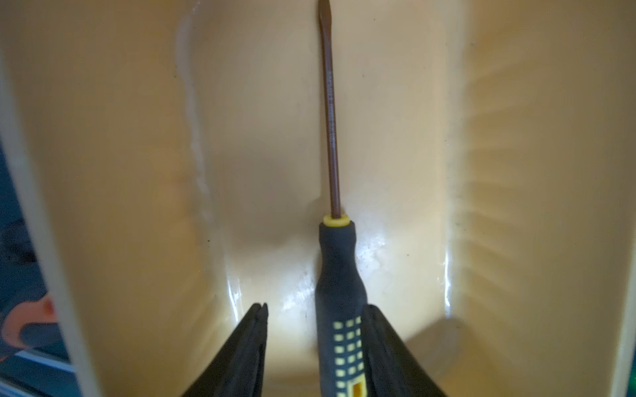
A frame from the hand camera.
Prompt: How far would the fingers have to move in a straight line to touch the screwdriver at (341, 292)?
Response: 1 inch

